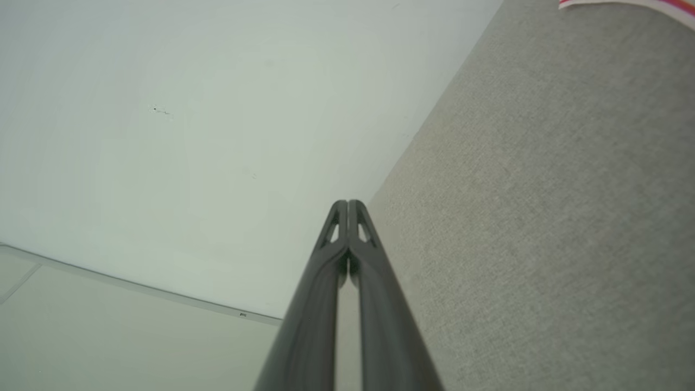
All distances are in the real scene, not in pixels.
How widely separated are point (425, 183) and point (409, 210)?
0.128ft

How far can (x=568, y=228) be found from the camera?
0.148 metres

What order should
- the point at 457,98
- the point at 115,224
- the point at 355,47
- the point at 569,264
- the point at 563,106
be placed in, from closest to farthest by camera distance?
the point at 569,264 → the point at 563,106 → the point at 457,98 → the point at 355,47 → the point at 115,224

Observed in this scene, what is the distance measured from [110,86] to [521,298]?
0.844 m

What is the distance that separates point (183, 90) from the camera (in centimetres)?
59.2

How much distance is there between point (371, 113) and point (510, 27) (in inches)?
14.09

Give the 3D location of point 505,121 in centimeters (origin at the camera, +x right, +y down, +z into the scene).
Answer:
(13.5, -6.0, 22.1)

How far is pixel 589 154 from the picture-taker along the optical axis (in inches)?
5.91

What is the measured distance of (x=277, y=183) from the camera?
0.719 m

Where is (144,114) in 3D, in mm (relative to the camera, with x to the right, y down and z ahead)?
(-486, -189, 626)

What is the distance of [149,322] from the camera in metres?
0.890

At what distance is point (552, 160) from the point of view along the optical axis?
0.560 ft

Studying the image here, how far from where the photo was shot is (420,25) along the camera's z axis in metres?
0.502

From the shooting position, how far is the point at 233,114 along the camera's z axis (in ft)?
2.029

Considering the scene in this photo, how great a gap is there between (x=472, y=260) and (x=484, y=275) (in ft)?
0.053

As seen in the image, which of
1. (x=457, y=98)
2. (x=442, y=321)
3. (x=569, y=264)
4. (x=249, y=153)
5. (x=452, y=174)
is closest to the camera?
(x=569, y=264)

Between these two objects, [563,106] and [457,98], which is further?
[457,98]

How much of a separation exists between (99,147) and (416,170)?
82.6cm

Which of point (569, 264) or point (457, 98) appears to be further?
point (457, 98)

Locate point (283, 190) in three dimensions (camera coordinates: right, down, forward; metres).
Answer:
(-0.172, -0.005, 0.733)

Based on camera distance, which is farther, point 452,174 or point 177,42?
point 177,42

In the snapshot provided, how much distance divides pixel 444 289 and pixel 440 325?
0.095 ft

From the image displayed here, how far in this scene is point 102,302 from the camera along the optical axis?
2.780 feet
